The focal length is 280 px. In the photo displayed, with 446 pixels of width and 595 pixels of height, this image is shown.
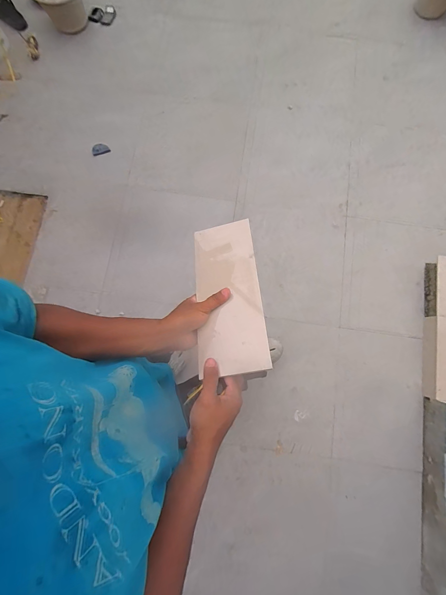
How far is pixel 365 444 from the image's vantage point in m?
1.261

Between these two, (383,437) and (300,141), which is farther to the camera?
(300,141)

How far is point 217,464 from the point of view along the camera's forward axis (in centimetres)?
127.3

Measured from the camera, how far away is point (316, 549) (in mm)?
1238

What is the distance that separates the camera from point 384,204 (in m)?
1.432

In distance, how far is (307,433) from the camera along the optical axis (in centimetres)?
127.0

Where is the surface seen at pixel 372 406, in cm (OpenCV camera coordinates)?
(68.0, 48.8, 127.1)

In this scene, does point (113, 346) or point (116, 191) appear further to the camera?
point (116, 191)

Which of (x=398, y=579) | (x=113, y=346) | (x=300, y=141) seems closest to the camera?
(x=113, y=346)

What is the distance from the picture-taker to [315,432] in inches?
50.04

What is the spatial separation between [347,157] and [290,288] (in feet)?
2.650

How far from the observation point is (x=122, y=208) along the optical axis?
1.532 metres

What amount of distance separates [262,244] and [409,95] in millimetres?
1287

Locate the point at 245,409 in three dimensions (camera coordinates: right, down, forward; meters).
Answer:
(0.108, 0.508, 1.309)

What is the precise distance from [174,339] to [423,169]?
67.96 inches

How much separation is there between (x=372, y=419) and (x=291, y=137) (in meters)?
1.484

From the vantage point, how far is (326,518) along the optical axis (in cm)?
125.0

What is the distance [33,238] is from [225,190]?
1020 millimetres

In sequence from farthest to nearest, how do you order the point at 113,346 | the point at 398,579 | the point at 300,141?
the point at 300,141
the point at 398,579
the point at 113,346

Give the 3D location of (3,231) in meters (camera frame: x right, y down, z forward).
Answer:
(-1.118, -0.341, 1.465)

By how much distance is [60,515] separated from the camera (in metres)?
0.211

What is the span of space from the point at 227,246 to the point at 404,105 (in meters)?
1.801
